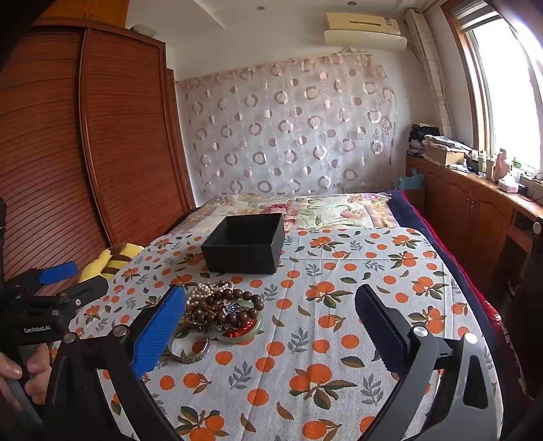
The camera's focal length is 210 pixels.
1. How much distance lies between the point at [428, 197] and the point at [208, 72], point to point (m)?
2.6 m
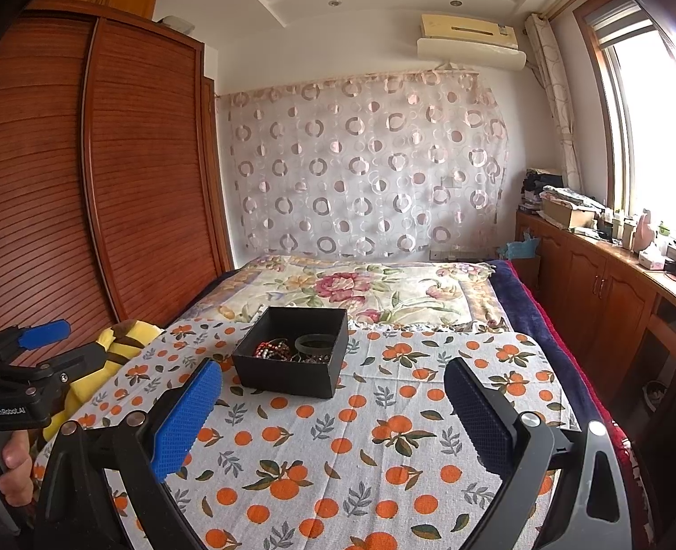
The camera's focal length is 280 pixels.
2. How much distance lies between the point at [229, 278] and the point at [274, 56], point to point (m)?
2.0 m
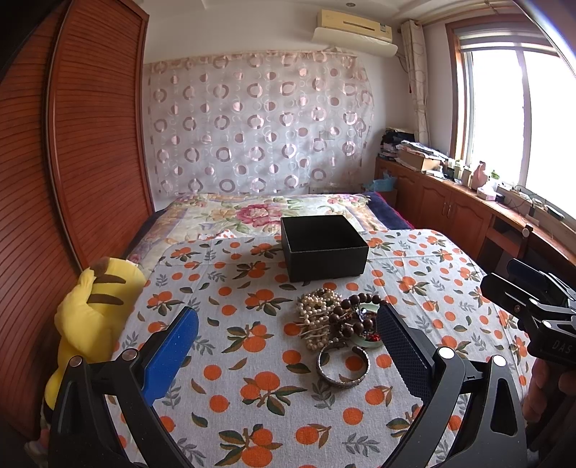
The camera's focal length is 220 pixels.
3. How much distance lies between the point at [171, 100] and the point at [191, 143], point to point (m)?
0.5 m
